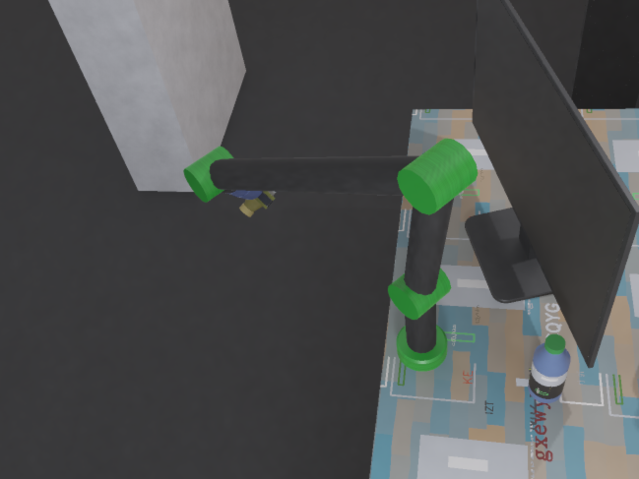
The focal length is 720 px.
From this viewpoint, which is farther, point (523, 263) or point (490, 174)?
point (490, 174)

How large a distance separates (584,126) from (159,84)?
1.558 meters

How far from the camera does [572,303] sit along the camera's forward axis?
1.191 metres

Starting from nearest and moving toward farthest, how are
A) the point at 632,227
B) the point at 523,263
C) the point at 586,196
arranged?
1. the point at 632,227
2. the point at 586,196
3. the point at 523,263

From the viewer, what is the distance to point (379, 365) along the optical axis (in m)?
2.098

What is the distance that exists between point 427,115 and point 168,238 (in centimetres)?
114.9

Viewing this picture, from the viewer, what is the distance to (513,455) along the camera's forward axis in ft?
3.906

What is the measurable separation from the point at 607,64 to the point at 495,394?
1.460 metres

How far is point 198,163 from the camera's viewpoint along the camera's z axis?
1.228 metres

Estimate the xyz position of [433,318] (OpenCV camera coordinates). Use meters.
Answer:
(0.191, 0.132, 1.222)

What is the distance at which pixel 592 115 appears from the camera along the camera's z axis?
1.657 meters

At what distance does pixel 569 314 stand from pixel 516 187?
10.51 inches

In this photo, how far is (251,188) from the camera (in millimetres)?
1166

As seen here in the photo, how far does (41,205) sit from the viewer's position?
2711mm

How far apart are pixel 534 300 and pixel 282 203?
4.329 feet

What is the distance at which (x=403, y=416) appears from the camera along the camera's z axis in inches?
49.49

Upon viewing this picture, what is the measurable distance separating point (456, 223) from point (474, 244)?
7.2cm

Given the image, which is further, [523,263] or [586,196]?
[523,263]

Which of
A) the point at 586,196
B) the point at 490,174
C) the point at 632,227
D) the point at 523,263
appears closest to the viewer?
the point at 632,227

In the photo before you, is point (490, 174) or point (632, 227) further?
point (490, 174)

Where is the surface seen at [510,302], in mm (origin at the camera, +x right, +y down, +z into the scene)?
(356, 118, 1370)

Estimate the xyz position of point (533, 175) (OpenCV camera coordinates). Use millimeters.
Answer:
(363, -109, 1247)

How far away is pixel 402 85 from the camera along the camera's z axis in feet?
9.412
